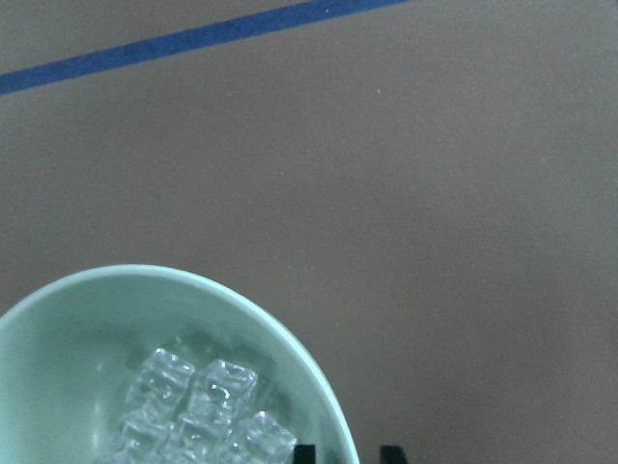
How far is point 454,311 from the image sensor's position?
0.170 metres

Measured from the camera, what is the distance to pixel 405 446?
16.9 centimetres

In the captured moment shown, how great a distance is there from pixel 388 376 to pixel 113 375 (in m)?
0.108

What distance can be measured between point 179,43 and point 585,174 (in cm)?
17.6

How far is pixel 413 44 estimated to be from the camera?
0.181 meters

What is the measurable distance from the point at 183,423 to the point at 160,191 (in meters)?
0.095

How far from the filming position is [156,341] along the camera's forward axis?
0.576ft

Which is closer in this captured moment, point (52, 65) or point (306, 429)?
point (306, 429)

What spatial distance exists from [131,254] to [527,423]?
0.171 meters

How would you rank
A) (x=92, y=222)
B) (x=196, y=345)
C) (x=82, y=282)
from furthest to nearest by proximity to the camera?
(x=92, y=222) → (x=196, y=345) → (x=82, y=282)

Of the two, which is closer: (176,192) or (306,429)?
(306,429)

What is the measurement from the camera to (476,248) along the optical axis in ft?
0.559

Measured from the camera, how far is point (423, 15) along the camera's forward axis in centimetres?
18.1

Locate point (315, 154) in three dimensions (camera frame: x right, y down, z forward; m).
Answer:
(0.002, -0.032, 0.184)

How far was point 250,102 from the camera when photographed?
191mm

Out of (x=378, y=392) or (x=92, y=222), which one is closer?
(x=378, y=392)

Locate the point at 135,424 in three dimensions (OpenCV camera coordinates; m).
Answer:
(-0.068, 0.076, 0.174)

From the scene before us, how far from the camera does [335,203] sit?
0.181 meters

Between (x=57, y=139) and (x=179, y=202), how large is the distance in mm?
69

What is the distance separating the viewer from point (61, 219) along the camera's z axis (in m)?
0.203

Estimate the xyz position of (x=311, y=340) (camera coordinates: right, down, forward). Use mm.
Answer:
(0, 44, 178)

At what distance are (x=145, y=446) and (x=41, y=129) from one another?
149 mm

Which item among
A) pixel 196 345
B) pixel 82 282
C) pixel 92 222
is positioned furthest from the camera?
pixel 92 222
